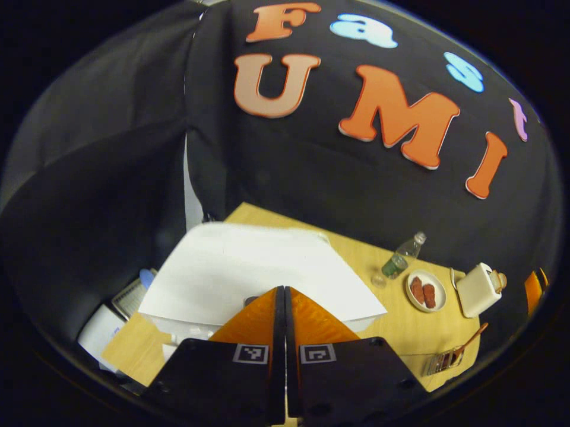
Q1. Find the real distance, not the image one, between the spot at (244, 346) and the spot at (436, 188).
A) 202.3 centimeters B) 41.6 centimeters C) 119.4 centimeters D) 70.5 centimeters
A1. D) 70.5 centimeters

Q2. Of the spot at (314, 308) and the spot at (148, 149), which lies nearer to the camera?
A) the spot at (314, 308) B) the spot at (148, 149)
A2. A) the spot at (314, 308)

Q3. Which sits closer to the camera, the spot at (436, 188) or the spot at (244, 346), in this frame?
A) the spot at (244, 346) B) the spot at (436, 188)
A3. A) the spot at (244, 346)

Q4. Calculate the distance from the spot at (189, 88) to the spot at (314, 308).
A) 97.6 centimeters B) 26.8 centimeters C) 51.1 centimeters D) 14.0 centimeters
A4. A) 97.6 centimeters

